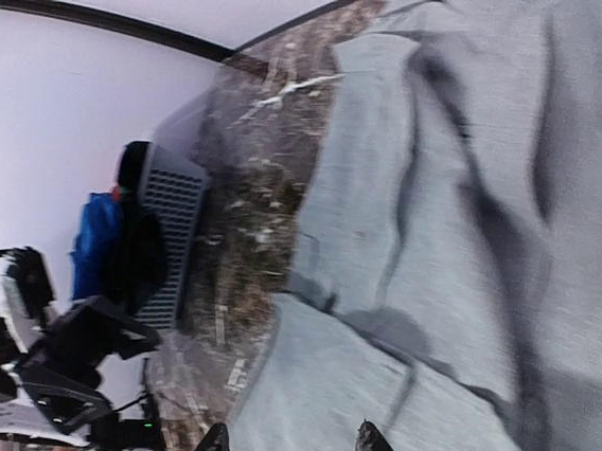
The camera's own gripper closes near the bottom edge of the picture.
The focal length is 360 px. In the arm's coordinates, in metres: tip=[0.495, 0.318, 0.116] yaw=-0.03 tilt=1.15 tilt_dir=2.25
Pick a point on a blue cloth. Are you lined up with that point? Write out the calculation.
Blue cloth: pixel (102, 214)
Where the gripper would land if it went straight down: (440, 411)
Gap right in the picture ≈ -0.386 m
Gap up in the picture ≈ 0.212 m
Picture right, in the arm's axes = (cos(yaw), sin(yaw)) = (cos(-0.03), sin(-0.03)) = (1.000, -0.030)
Picture up, in the arm's axes = (-sin(yaw), cos(yaw)) = (0.030, 1.000)
Move = gap right × picture right + gap up × picture up = -0.386 × (1.000, -0.030) + 0.212 × (0.030, 1.000) = (-0.380, 0.224) m
Goal = tip + move = (0.495, 0.318) + (-0.380, 0.224) = (0.115, 0.542) m
Distance to move = √((-0.380)² + 0.224²) = 0.441 m
Lined up (within 0.02 m)? 0.441 ≥ 0.02, so no
